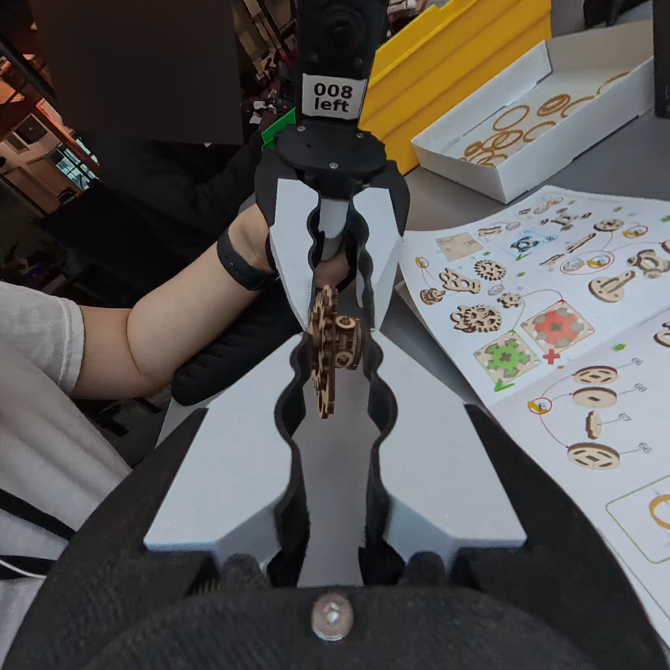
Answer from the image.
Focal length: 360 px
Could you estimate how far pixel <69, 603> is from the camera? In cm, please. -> Approximately 5.2cm
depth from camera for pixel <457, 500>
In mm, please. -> Approximately 67mm
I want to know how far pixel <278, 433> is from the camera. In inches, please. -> Approximately 3.3in
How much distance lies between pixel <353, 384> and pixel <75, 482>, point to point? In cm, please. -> Approximately 25.2cm
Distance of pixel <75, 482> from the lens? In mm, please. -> Approximately 297mm
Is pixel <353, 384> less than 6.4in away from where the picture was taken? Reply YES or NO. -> NO
